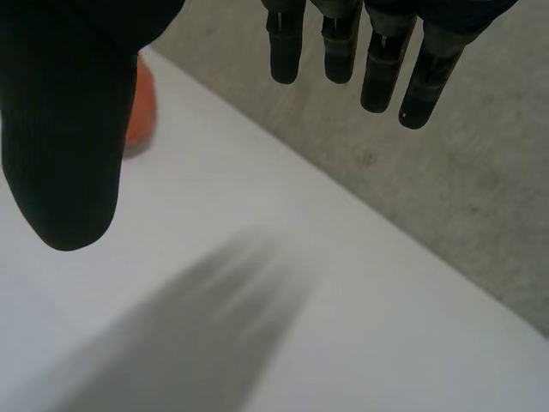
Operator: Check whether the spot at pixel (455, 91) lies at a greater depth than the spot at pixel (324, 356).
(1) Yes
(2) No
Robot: 1
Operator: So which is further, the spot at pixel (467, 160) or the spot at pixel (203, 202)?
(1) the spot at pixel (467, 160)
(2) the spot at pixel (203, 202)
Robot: 1
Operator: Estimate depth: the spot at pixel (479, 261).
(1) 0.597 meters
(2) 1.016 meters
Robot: 1
